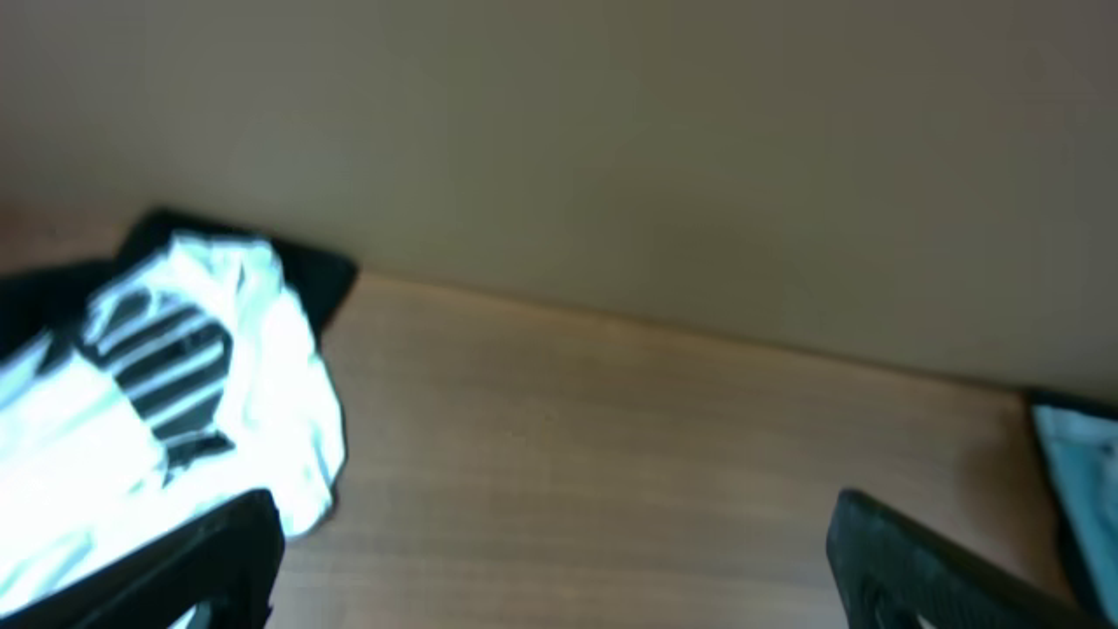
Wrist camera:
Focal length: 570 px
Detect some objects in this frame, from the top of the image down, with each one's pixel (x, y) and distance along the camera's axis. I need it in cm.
- black cloth: [35, 301], 44.8 cm
- white cloth: [196, 380], 44.1 cm
- black cloth: [1069, 552], 52.1 cm

